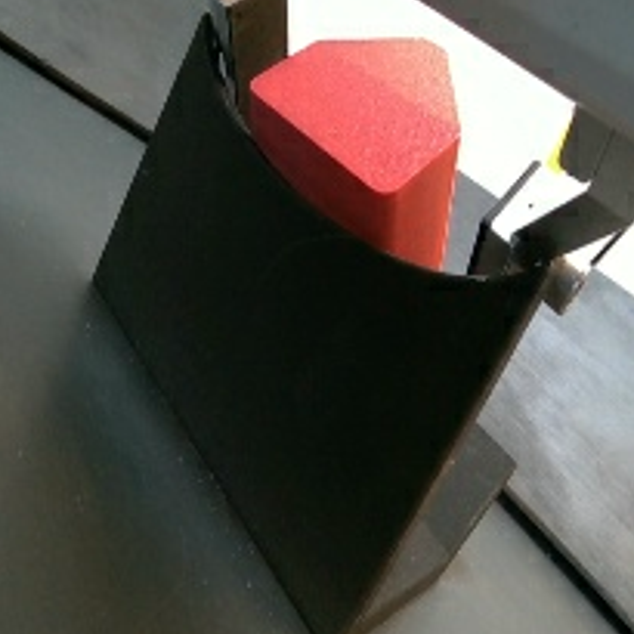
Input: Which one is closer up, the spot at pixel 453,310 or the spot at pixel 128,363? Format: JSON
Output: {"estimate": "spot at pixel 453,310"}
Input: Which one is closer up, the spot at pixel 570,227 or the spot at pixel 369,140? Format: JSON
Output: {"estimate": "spot at pixel 570,227"}
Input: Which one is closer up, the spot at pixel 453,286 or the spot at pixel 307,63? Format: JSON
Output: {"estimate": "spot at pixel 453,286"}
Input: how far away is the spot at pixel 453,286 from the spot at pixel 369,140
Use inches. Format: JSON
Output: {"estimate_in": 1.4}
